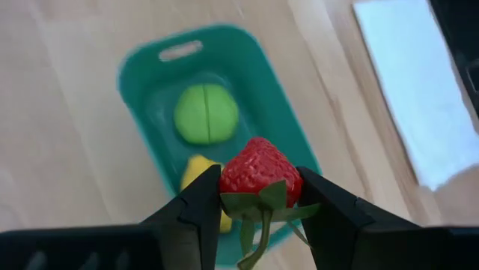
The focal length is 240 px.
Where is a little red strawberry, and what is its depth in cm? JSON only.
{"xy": [260, 167], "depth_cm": 8.6}
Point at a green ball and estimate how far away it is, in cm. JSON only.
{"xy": [206, 107], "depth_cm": 17.9}
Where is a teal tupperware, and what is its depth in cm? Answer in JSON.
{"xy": [213, 55], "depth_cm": 19.8}
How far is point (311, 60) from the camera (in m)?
0.266
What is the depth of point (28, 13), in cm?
18.8
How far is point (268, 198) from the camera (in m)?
0.081
